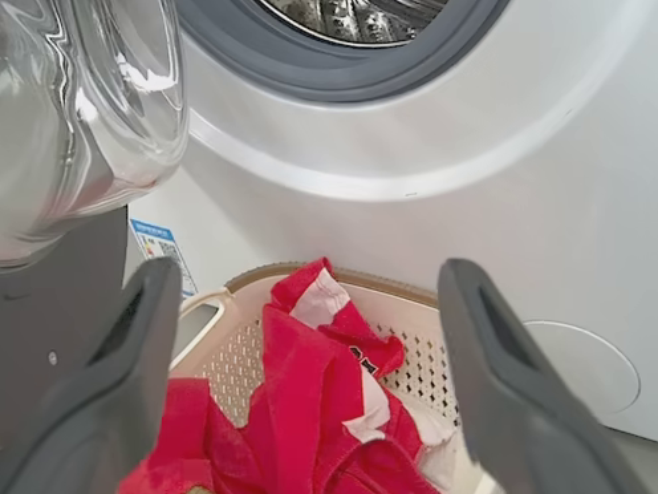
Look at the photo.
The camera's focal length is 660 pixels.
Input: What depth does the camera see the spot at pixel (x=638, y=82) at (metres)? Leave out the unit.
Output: 0.38
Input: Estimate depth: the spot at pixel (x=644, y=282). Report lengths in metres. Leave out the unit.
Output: 0.46
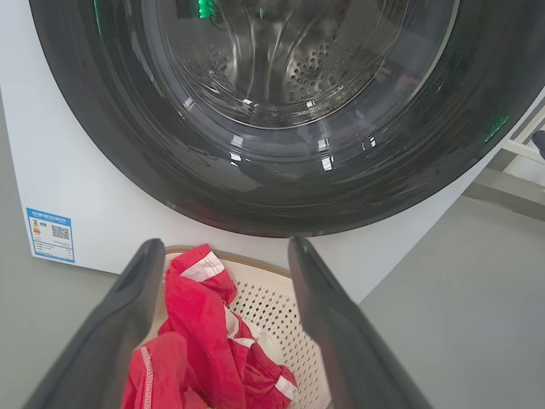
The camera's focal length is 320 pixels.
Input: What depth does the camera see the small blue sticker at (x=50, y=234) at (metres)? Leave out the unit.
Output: 0.48
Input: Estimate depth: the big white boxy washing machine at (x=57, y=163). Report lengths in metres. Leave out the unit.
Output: 0.40
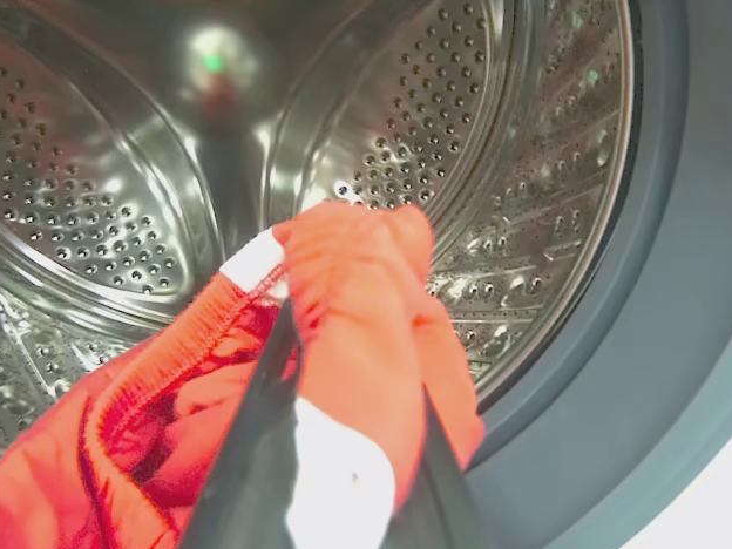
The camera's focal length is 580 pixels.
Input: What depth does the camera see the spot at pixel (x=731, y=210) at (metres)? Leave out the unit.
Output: 0.16
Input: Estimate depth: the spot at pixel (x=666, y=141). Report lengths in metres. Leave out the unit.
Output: 0.18
